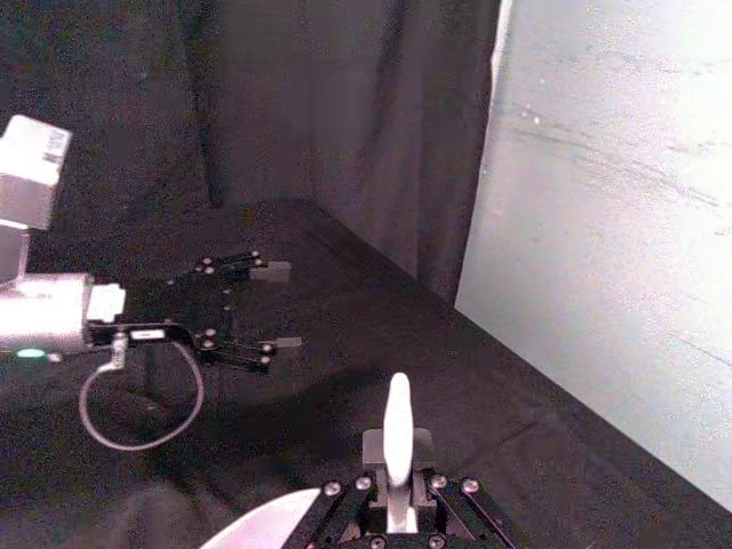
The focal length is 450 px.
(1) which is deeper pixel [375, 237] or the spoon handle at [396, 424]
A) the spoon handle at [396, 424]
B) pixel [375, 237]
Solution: B
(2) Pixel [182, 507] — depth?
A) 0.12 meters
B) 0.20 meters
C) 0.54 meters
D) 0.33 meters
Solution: D
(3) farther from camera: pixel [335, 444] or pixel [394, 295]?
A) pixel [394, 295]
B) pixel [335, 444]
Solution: A
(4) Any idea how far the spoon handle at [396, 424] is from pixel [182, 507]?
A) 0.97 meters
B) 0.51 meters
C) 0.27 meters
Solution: C
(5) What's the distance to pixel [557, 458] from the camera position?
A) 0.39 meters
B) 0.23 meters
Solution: A
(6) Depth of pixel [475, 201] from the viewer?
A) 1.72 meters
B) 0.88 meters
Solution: B
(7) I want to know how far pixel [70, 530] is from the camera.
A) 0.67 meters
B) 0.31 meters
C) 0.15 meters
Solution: B
